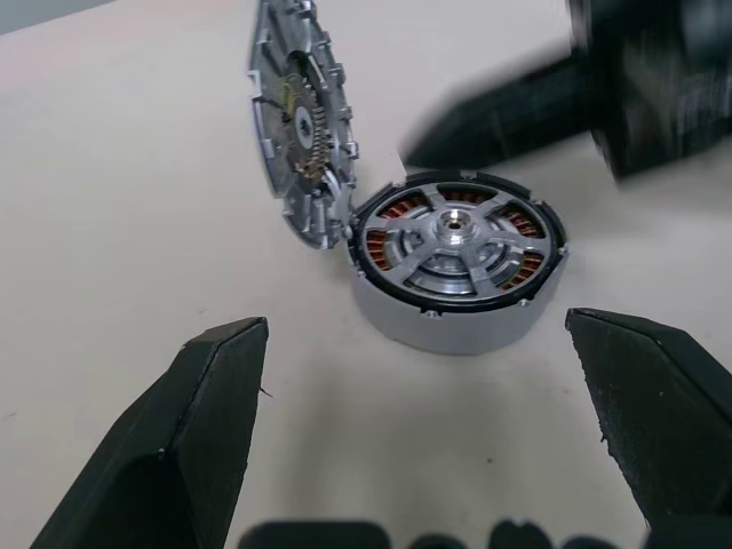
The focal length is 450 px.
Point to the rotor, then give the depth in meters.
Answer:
(454, 235), 0.169 meters

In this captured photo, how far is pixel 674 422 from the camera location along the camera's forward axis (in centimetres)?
6.9

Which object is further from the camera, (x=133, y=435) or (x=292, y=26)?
(x=292, y=26)

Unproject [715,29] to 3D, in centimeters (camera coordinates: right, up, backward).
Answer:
(8.5, 6.1, -11.1)

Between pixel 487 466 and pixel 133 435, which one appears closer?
pixel 133 435

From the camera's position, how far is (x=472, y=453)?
0.450 feet

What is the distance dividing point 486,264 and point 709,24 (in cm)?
8.7

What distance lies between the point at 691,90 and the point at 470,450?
118mm

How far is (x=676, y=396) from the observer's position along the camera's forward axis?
0.226 feet

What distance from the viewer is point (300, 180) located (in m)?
0.15

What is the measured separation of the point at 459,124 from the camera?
0.16 meters

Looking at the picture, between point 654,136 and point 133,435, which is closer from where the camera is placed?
point 133,435

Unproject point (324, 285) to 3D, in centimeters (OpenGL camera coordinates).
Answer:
(-1.8, -0.3, -18.9)

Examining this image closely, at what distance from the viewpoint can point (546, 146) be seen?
160mm

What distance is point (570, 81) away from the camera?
14.2cm

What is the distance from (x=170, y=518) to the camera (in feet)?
0.20

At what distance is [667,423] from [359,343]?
11.0cm

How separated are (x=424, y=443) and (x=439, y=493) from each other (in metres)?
0.01

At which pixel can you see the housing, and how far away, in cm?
(452, 303), 15.0 cm
